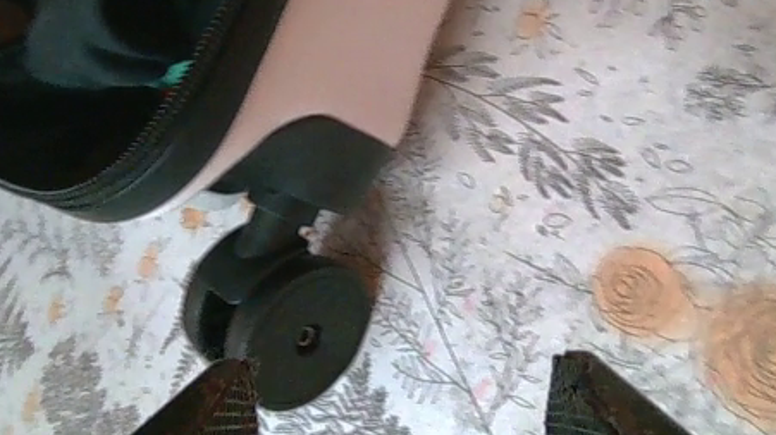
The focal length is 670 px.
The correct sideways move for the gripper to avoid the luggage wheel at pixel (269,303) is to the right.
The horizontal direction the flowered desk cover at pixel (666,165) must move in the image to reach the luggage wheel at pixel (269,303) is left.
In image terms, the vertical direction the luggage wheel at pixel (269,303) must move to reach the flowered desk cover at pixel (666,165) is up.
